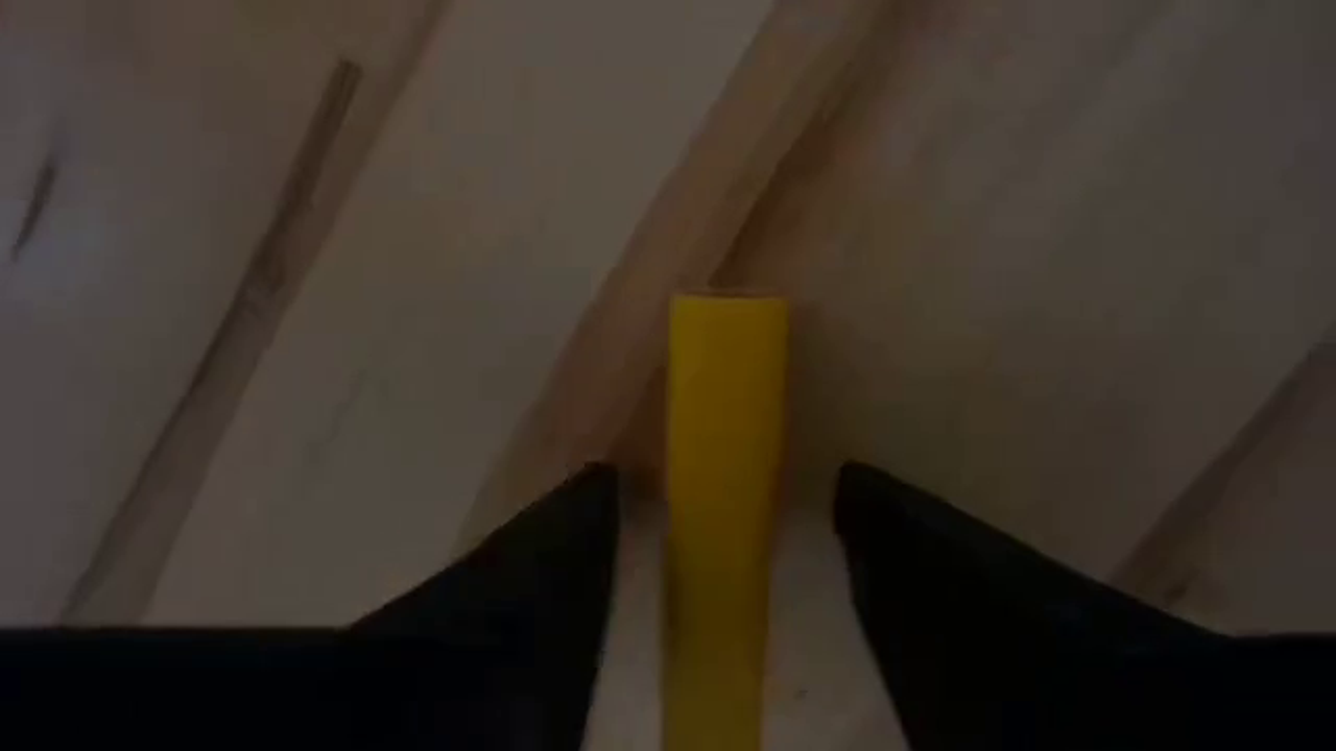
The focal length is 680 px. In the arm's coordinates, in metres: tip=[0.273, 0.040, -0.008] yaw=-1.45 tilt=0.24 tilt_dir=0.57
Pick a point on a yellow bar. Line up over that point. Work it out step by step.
Yellow bar: at (727, 491)
Where the gripper would land: (735, 499)
Offset right in the image ~ 0.000 m
Offset up in the image ~ 0.009 m
Image right, in the arm's axes = (cos(yaw), sin(yaw)) = (cos(-1.45), sin(-1.45)) = (0.121, -0.993)
Image up, in the arm's axes = (-sin(yaw), cos(yaw)) = (0.993, 0.121)
Move = offset right * image right + offset up * image up = 0.000 * (0.121, -0.993) + 0.009 * (0.993, 0.121) = (0.009, 0.001) m
New position = tip + move = (0.273, 0.040) + (0.009, 0.001) = (0.282, 0.041) m
Length of the move = sqrt(0.009**2 + 0.001**2) = 0.009 m
Lined up before moving (within 0.02 m)? 0.009 < 0.02, so yes
